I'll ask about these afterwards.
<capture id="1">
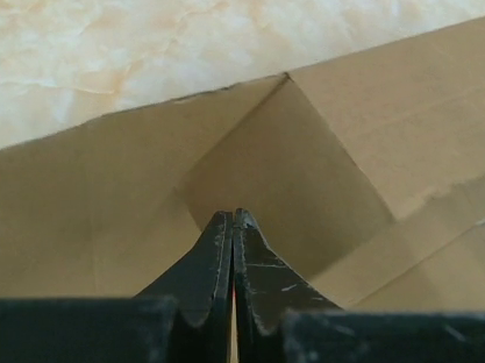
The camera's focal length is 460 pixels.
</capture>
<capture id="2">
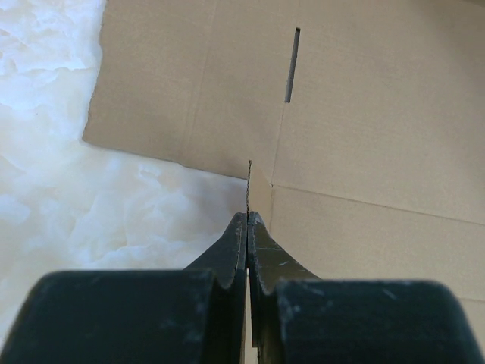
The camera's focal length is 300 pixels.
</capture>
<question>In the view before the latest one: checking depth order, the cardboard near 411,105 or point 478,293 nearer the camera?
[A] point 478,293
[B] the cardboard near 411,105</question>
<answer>B</answer>
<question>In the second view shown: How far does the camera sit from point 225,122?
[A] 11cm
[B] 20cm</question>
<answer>B</answer>
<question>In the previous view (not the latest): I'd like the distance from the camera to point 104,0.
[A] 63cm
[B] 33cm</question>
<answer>B</answer>
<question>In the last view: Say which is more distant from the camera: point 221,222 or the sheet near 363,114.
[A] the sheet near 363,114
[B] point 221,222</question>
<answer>A</answer>
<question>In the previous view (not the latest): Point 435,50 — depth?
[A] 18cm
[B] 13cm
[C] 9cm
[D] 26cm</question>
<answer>A</answer>
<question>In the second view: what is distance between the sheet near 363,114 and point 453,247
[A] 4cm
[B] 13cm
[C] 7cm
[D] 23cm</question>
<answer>B</answer>
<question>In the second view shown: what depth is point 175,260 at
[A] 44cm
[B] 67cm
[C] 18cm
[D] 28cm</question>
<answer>C</answer>
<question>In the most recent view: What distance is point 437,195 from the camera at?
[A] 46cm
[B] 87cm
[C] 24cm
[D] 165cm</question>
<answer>C</answer>
